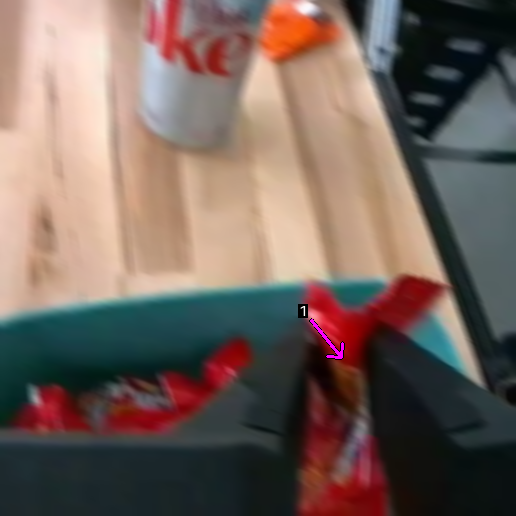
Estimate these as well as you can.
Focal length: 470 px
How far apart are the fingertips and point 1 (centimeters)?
1.1 centimeters
